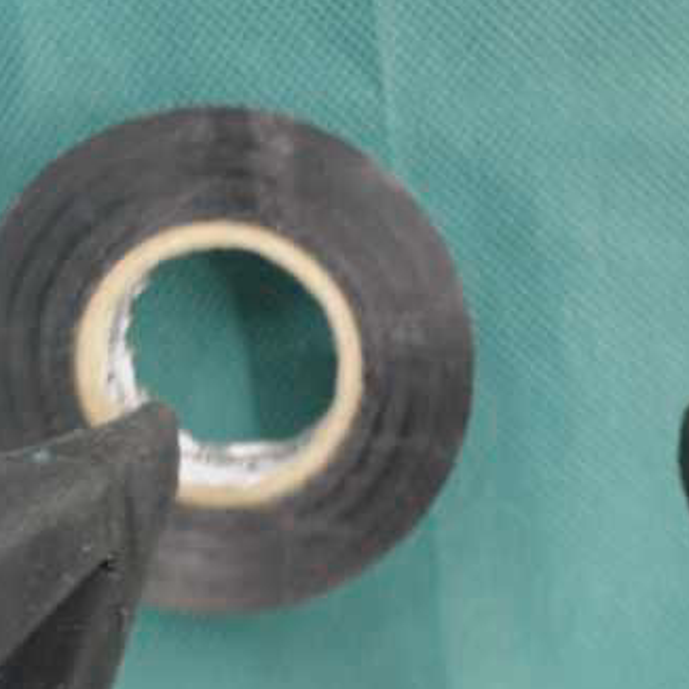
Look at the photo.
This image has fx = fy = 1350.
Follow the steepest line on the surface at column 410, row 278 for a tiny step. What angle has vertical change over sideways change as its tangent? 7°
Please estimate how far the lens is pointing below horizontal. 84°
